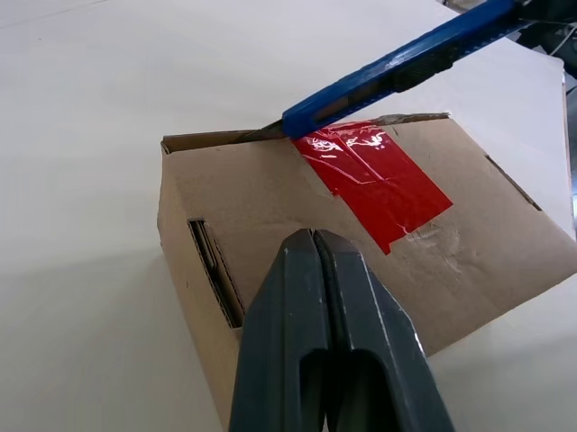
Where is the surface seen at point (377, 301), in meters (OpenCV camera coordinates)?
(0.016, 0.015, 0.065)

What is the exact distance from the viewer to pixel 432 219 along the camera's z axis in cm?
13.0

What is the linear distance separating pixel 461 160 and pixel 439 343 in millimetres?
88

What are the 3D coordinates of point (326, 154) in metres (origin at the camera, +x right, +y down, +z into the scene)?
(0.015, -0.024, 0.135)

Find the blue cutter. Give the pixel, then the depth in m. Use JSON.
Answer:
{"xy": [396, 68], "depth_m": 0.126}

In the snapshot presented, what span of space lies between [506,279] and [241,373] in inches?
4.14

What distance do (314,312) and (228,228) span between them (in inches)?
1.85

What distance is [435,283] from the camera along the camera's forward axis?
11.4 centimetres

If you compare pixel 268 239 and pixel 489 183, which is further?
pixel 489 183

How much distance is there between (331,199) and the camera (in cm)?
12.2

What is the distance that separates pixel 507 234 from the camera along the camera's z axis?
0.442 feet

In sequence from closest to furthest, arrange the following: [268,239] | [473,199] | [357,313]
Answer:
1. [357,313]
2. [268,239]
3. [473,199]

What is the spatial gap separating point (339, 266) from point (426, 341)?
4.6 centimetres

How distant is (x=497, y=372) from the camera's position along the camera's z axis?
15.7 centimetres

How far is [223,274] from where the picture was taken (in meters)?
0.094

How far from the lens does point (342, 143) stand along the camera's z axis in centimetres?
14.1

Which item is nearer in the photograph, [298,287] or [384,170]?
[298,287]

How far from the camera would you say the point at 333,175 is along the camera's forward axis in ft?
0.424
